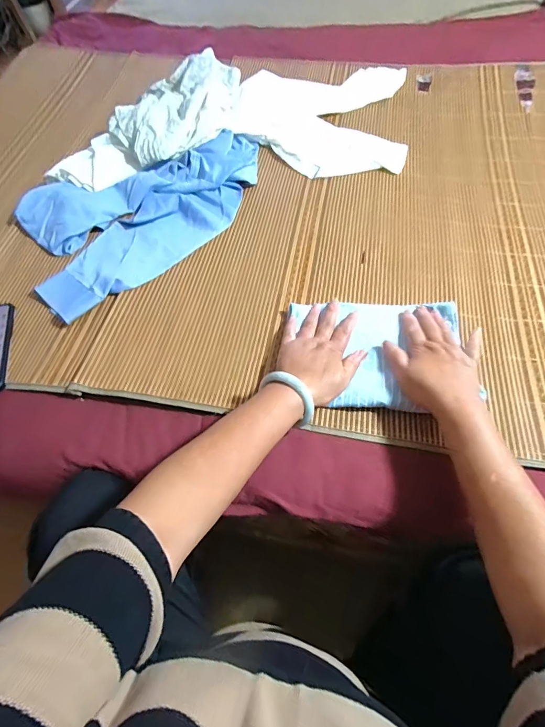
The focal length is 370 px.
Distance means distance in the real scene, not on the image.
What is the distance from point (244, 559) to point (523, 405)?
0.596 m

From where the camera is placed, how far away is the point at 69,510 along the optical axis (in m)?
0.452

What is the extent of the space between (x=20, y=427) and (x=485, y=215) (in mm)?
857

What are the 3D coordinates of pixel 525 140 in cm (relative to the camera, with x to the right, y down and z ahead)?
(52.5, -46.3, 77.0)

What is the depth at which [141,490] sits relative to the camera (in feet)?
1.114

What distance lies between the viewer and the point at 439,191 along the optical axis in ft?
2.283

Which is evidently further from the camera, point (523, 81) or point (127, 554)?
point (523, 81)

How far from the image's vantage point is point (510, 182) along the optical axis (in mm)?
711

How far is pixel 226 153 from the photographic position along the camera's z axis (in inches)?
28.68

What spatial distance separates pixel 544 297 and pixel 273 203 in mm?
479

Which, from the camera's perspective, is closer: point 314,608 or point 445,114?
point 314,608

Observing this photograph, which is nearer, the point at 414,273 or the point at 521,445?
the point at 521,445

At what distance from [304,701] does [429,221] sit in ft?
2.261

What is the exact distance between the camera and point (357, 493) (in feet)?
1.460

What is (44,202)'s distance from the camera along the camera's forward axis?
26.15 inches

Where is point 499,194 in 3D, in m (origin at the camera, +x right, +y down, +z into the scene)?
(0.423, -0.315, 0.690)

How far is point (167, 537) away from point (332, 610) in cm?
53.5

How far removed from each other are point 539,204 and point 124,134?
77.6cm

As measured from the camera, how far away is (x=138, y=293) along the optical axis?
590 millimetres

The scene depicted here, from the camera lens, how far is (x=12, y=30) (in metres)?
1.752

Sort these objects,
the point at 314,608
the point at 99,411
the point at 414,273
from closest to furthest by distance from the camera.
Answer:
the point at 99,411 → the point at 414,273 → the point at 314,608

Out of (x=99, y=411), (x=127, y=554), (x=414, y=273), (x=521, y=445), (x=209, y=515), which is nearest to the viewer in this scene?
(x=127, y=554)

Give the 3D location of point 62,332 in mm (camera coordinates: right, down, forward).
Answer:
(-318, -46, 561)
